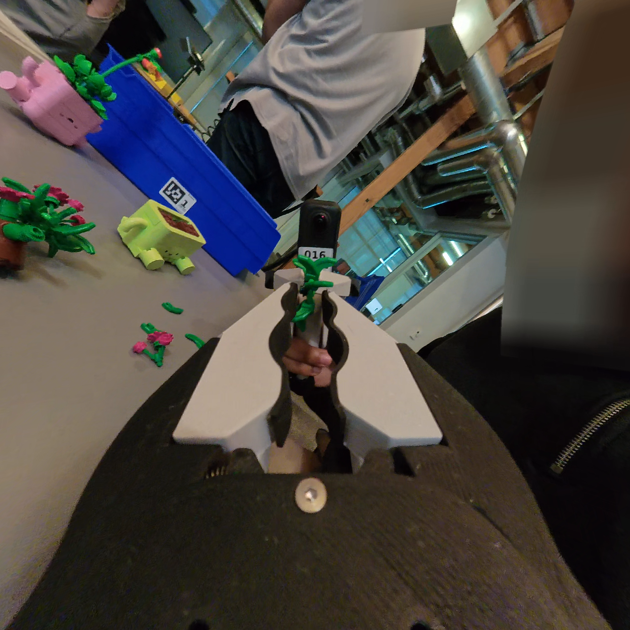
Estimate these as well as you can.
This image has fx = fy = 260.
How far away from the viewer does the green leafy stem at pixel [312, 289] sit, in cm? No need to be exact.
15 centimetres
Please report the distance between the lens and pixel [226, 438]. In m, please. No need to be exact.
0.06 metres
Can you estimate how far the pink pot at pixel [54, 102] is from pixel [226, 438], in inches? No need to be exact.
14 inches
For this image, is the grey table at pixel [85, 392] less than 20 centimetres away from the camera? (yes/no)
yes
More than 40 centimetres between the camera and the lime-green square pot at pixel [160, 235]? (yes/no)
no
